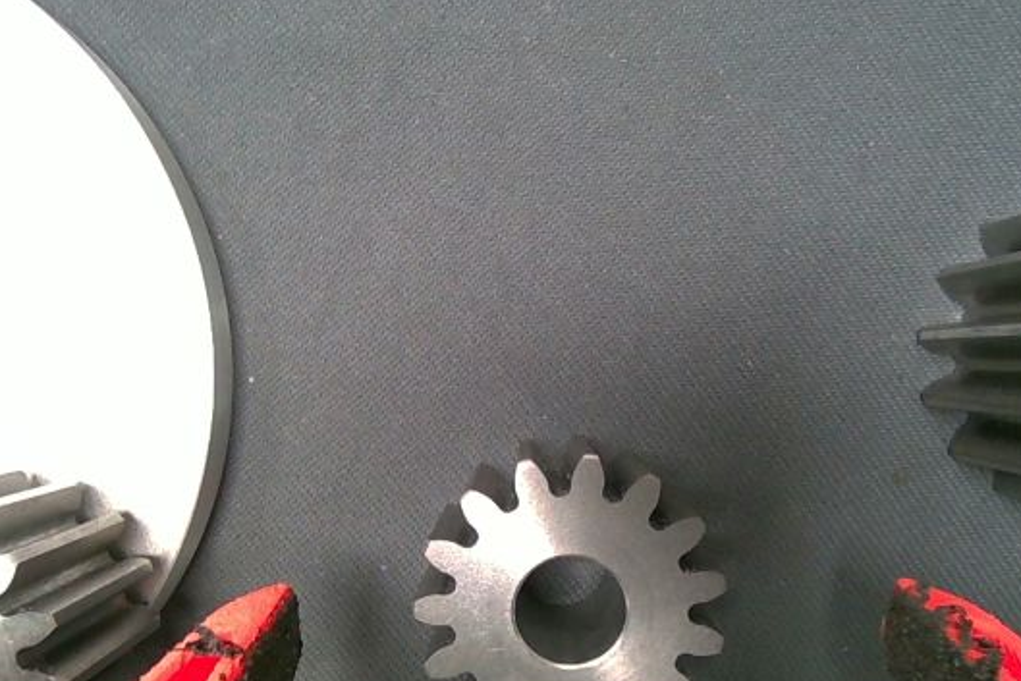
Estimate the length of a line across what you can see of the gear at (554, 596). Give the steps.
Actual size ≈ 3.2 cm
Endpoints: (460, 544), (674, 663)
Size in pixels = sqrt((674 - 460)^2 + (663 - 544)^2) = 245 px
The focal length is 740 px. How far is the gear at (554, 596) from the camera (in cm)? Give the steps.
Distance from the camera = focal length * actual size / size in pixels = 740 * 3.2 / 245 = 9.7 cm
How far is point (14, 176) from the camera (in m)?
0.108
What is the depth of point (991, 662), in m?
0.079
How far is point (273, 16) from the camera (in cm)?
11.5
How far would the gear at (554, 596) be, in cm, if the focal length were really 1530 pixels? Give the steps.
Distance from the camera = focal length * actual size / size in pixels = 1530 * 3.2 / 245 = 20.0 cm
